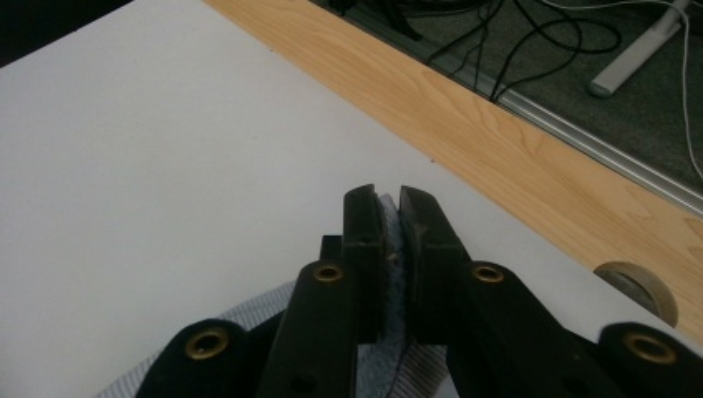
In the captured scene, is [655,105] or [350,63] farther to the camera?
[655,105]

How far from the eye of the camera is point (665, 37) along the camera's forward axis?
47.73 inches

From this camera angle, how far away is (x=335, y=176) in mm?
271

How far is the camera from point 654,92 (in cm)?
113.2

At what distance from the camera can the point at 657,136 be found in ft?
3.43

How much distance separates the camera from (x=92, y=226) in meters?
0.26

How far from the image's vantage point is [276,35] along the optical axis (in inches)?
15.59

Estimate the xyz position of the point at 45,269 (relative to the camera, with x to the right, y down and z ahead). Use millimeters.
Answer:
(-211, 49, 248)

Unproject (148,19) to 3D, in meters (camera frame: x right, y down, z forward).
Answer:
(-0.224, -0.199, 0.396)

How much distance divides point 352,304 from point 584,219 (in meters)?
0.26

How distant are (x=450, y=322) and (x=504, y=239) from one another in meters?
0.18

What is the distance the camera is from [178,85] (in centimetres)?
33.7

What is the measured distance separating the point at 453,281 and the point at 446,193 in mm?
188

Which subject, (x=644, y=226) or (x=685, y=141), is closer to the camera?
(x=644, y=226)

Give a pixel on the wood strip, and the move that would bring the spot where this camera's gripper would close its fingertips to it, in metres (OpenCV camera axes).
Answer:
(513,141), offset (0.127, -0.054, 0.188)

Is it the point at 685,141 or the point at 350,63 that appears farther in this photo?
the point at 685,141

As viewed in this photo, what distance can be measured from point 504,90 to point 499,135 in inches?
39.42

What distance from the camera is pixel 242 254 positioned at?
24.3 cm
